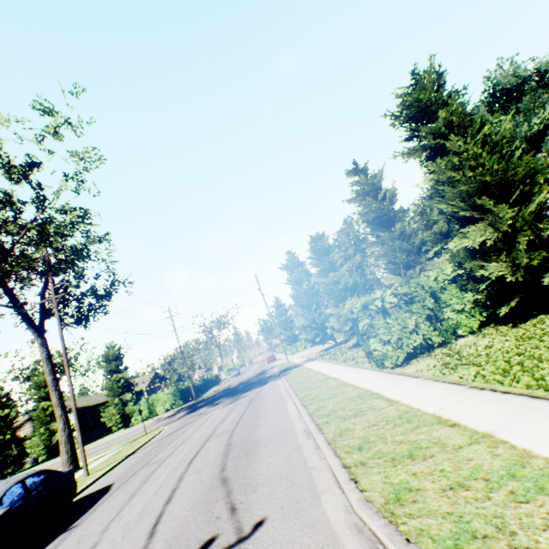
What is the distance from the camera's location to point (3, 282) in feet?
56.9

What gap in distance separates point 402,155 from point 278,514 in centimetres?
1167

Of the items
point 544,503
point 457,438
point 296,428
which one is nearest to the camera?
point 544,503

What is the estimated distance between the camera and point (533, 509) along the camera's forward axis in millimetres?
2453

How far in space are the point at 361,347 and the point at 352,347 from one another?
6.90ft

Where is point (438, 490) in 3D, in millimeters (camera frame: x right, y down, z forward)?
(1876, 2464, 3135)

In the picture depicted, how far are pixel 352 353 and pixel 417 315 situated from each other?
9045 millimetres

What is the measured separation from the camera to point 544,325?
779cm

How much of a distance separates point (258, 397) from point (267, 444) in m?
9.25

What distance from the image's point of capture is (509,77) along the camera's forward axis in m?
52.9

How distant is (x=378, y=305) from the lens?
33.1ft

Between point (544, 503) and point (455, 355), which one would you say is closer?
point (544, 503)

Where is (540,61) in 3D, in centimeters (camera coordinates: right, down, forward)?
(4776, -3822, 4922)

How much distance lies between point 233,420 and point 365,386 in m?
6.63

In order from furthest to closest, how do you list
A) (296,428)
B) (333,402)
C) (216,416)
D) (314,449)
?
1. (216,416)
2. (333,402)
3. (296,428)
4. (314,449)

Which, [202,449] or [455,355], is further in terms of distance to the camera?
[202,449]

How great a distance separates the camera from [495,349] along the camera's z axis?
7430 mm

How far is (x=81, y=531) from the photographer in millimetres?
6531

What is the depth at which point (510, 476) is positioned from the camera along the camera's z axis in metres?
2.92

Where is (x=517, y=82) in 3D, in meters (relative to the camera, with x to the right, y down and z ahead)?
(46.40, -36.58, 52.38)

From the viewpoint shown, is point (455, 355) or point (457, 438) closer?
point (457, 438)

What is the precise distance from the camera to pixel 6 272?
868 inches

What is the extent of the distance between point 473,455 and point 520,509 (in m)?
1.02
